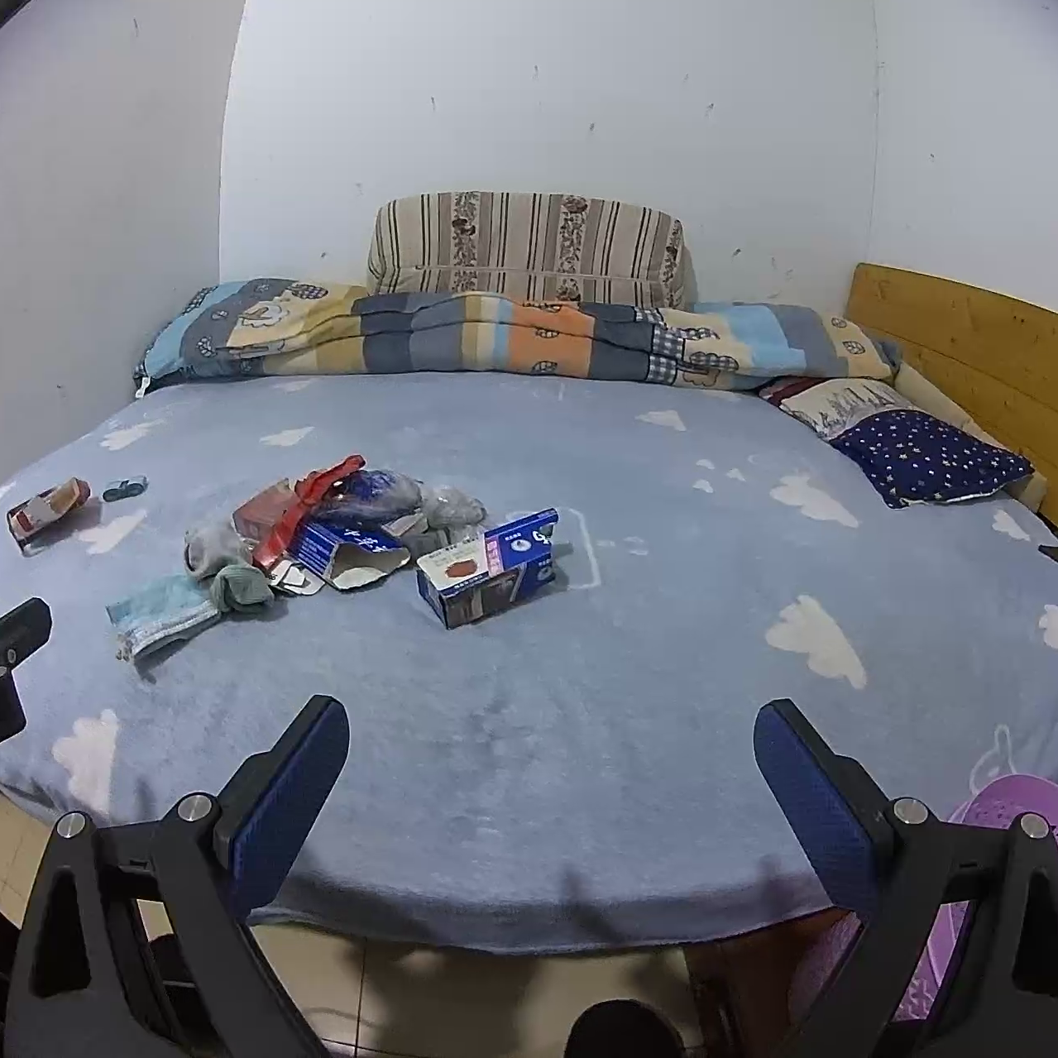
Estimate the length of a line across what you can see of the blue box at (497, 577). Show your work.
Real span ≈ 5.3 cm
Edge pixels: (481, 535), (509, 605)
Span in pixels = sqrt((509 - 481)^2 + (605 - 535)^2) = 75 px
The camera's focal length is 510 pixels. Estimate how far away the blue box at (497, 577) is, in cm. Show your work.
Depth = focal length * real span / span in pixels = 510 * 5.3 / 75 = 36.0 cm
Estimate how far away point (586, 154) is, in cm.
102.5
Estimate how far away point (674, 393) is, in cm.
95.5
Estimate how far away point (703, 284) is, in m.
1.23
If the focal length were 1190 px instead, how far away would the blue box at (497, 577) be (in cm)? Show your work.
Depth = focal length * real span / span in pixels = 1190 * 5.3 / 75 = 84.1 cm
